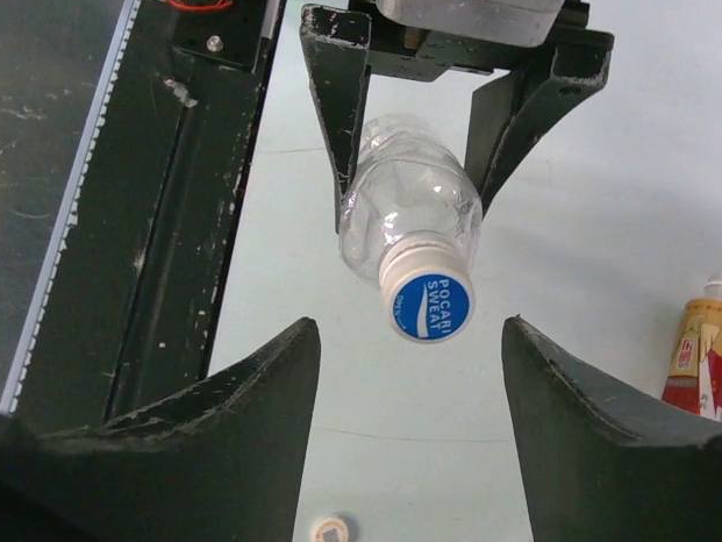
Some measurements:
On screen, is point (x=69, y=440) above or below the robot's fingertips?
below
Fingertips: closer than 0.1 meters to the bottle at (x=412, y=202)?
yes
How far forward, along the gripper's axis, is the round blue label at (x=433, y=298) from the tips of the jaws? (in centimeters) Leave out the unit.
1.2
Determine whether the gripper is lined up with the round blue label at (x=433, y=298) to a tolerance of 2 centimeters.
yes
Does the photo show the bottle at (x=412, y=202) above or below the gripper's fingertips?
above
